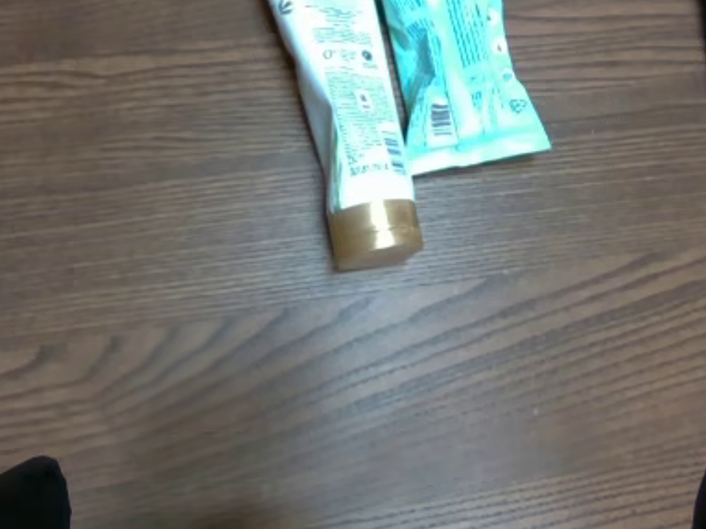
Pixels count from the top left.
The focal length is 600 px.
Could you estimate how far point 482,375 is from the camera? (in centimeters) 34.8 cm
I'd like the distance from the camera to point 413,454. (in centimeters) 34.0 cm
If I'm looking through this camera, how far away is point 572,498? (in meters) 0.344 m
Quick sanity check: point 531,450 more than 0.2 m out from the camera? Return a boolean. True
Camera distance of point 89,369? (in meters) 0.332 m
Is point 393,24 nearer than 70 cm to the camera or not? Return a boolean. True
